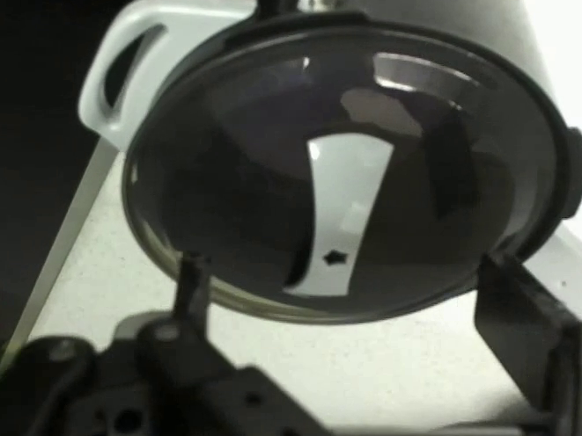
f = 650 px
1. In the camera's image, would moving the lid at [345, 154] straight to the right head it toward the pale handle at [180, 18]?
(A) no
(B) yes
A
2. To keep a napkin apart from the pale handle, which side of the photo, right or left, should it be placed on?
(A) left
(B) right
B
